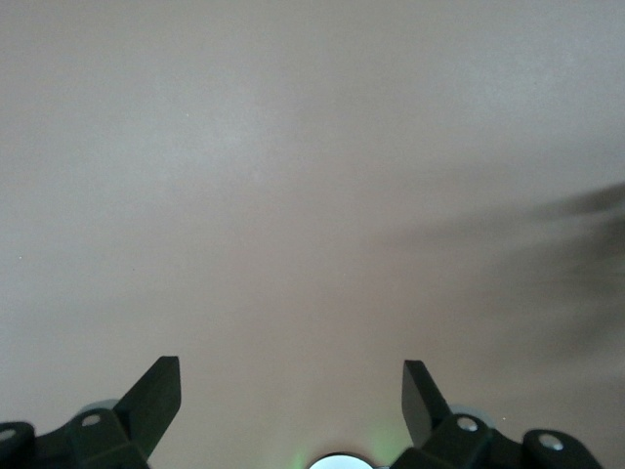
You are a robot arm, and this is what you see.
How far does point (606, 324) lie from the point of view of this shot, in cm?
Roughly 60.6 centimetres
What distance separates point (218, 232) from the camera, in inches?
Roughly 23.8 inches
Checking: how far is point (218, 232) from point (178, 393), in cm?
Roughly 47.0 centimetres
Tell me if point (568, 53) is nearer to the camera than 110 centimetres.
Yes
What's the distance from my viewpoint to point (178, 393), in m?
Roughly 0.150 metres
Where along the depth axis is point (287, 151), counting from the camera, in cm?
Roughly 57.1 centimetres
